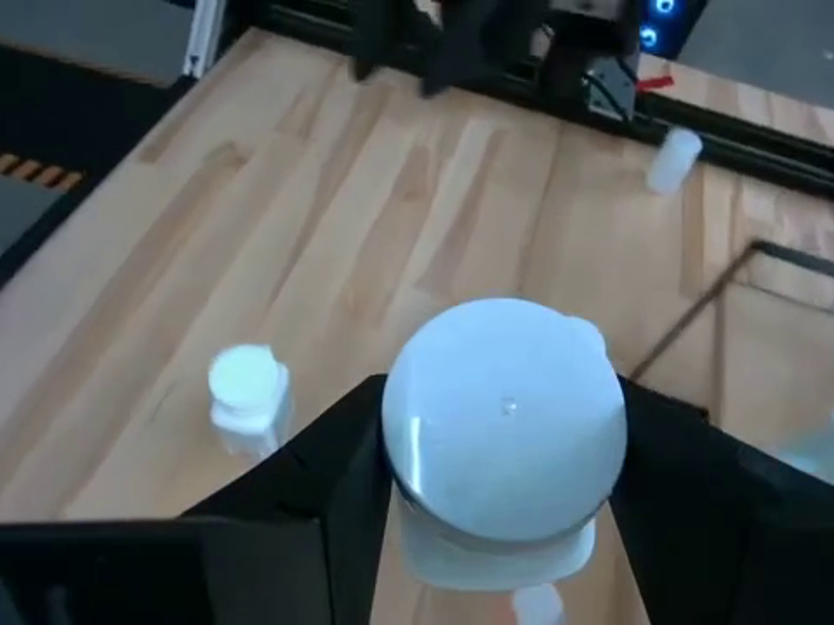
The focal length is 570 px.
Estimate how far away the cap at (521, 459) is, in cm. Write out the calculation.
Real size ~ 3.9 cm
Endpoints: (380, 410), (611, 491)
Size in the image = sqrt((611 - 380)**2 + (491 - 410)**2) = 245 px
Depth = focal length * real size / size in the image = 570 * 3.9 / 245 = 9.1 cm
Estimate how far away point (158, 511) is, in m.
0.35
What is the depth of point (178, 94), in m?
0.57
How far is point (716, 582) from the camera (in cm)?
6.7
